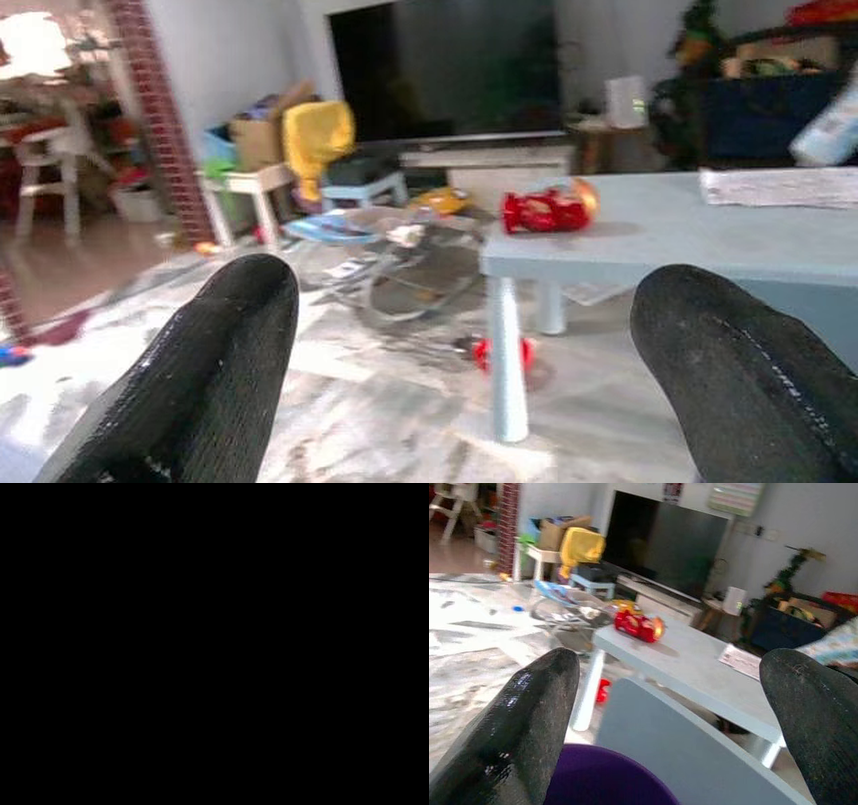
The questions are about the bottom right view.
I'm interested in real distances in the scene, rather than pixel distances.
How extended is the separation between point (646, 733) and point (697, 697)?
426 mm

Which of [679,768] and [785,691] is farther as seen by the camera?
[679,768]

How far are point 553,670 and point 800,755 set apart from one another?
0.07 m

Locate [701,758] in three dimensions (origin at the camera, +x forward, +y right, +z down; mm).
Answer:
(411, 85, 164)

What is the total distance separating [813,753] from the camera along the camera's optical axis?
7.5cm

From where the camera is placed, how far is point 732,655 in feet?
3.78

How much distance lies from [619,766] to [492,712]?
1.183 ft

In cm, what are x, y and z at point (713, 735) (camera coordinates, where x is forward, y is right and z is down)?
(40.7, 10.0, 13.1)

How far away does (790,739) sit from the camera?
86 mm

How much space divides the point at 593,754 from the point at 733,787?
0.20 metres

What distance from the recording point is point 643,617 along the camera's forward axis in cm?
106.9

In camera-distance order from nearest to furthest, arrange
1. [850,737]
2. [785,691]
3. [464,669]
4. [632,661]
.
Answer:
[850,737], [785,691], [632,661], [464,669]

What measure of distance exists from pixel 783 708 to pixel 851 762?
0.087 ft

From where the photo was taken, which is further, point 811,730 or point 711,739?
point 711,739

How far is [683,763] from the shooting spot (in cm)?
42.9

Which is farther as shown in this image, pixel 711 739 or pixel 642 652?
pixel 642 652

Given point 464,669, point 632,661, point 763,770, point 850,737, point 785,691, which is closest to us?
point 850,737

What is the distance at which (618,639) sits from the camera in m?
1.03

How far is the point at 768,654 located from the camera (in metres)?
0.10

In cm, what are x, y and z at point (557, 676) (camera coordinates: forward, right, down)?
(8.0, -2.4, 0.9)

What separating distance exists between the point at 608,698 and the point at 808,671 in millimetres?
456

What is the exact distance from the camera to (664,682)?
0.91 m

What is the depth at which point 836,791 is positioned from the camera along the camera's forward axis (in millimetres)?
67
